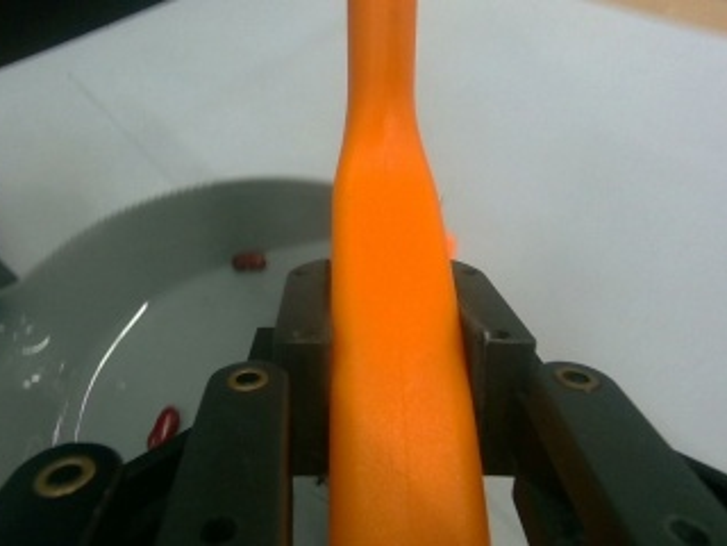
**From where the camera stands, is the dish seen at column 130, row 308 or the orange spatula seen at column 398, row 283 closer? Answer in JSON.**
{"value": "orange spatula"}

**What distance is the spot at column 271, row 276 from the camera at (m)? Answer in JSON.**
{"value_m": 0.209}

**Does the spot at column 351, row 321 lie beyond 0.063 m of the camera? Answer in JSON.**
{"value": true}

**The spot at column 46, row 394 vs the spot at column 23, row 96: is the first one nearer the camera? Answer in JSON.**
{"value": true}

**the spot at column 135, row 219 vs the spot at column 496, row 487, which is further away
Answer in JSON.**
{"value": "spot at column 135, row 219"}

